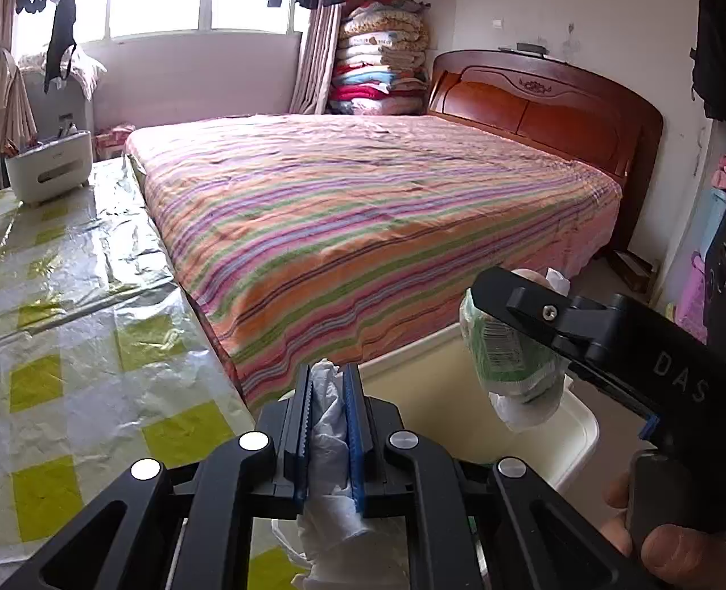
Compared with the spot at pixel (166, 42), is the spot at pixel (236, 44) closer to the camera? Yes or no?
no
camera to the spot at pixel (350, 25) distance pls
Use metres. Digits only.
2.11
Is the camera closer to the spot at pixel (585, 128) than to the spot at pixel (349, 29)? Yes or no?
yes
